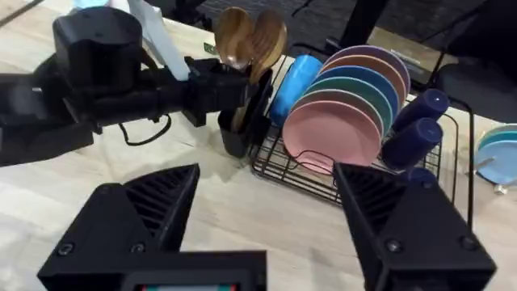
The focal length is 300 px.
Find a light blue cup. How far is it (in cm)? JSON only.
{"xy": [305, 67], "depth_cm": 61.0}
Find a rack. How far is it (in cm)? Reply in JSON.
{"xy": [275, 166], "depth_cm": 59.8}
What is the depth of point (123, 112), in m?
0.314
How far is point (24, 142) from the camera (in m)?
0.278
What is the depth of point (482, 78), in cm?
137.2
